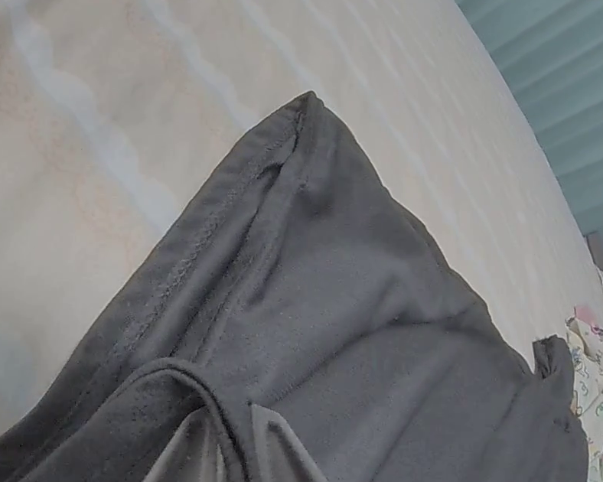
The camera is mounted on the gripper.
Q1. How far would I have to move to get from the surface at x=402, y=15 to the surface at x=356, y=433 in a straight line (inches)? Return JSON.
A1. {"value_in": 20.4}

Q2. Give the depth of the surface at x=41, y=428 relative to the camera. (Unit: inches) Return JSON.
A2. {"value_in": 3.5}

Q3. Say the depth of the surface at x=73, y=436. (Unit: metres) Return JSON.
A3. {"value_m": 0.089}

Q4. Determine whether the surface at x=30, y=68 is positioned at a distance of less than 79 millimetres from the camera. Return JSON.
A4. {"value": false}

